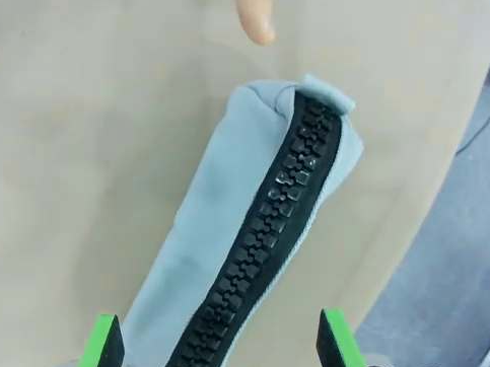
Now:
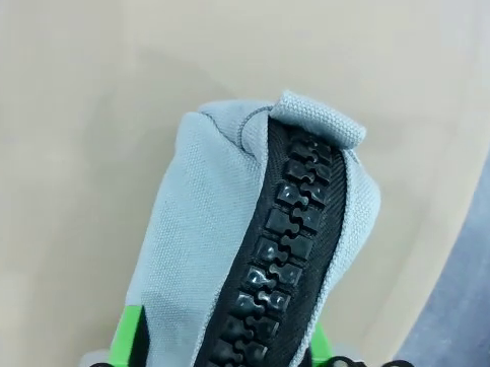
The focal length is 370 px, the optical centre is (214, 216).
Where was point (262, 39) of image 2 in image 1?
[293, 42]
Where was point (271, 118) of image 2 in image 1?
[296, 91]
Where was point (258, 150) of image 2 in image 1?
[287, 111]
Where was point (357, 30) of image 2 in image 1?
[362, 43]
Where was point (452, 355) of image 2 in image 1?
[440, 364]
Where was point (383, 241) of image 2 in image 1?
[371, 200]
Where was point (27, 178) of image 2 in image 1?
[108, 123]
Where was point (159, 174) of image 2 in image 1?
[211, 130]
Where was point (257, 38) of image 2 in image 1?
[289, 41]
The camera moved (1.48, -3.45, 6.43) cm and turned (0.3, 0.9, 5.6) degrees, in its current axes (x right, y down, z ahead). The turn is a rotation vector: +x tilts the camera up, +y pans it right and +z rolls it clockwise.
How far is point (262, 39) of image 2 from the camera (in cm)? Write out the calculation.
In image 1: (293, 42)
Lens distortion: too large to triangulate
Depth by eye: about 16.2 cm
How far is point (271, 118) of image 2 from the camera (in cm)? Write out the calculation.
In image 1: (296, 91)
Lens distortion: too large to triangulate
Depth by eye: about 11.1 cm
